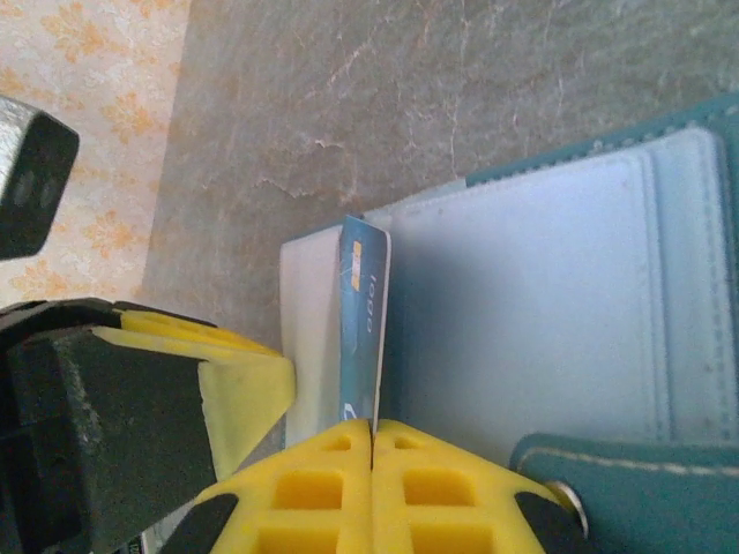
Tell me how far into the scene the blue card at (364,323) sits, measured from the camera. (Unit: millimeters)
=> 99 millimeters
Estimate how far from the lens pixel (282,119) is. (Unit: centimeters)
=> 21.6 centimeters
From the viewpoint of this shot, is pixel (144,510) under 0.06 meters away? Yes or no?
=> no
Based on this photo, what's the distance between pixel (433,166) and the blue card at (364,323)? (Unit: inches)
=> 2.0 inches
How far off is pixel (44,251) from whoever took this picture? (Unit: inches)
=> 20.8 inches
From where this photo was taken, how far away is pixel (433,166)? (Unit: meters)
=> 0.123 meters
